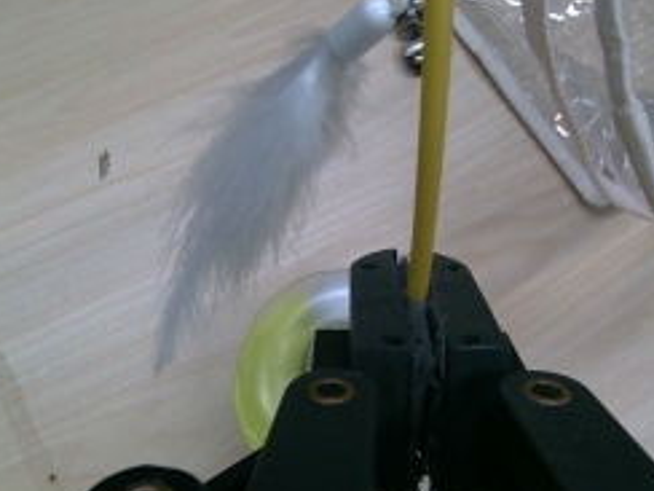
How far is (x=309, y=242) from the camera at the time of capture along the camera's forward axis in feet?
0.972

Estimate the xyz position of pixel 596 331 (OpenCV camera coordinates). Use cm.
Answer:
(13.6, 4.3, 28.6)

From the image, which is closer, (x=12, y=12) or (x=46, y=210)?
(x=46, y=210)

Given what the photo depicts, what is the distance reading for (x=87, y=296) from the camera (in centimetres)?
28.4

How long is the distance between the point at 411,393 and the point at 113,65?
0.296m

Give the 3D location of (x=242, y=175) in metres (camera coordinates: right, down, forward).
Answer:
(-0.043, -0.036, 0.305)

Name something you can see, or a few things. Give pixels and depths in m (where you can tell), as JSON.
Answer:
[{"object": "white feather", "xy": [247, 178], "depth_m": 0.304}, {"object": "thin yellow wand", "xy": [432, 111]}]

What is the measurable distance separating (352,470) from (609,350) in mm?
265

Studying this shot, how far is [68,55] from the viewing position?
1.069ft

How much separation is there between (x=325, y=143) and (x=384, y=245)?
0.064m

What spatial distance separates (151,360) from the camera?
0.903 ft

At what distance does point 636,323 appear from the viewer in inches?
11.33

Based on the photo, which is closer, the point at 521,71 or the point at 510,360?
the point at 510,360

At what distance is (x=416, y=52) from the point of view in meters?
0.332

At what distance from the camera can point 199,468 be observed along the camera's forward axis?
260 millimetres

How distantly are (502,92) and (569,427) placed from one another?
292mm

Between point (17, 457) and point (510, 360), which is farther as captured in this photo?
point (17, 457)

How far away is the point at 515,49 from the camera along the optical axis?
1.089 feet
